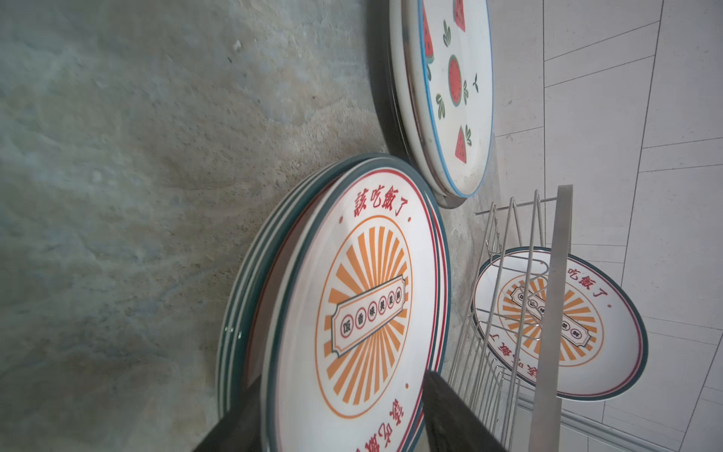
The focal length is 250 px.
1. Estimate how much forward motion is left before the fingertips draw even with the lettered plate at pixel <603, 338>. [cm]
Approximately 14.7 cm.
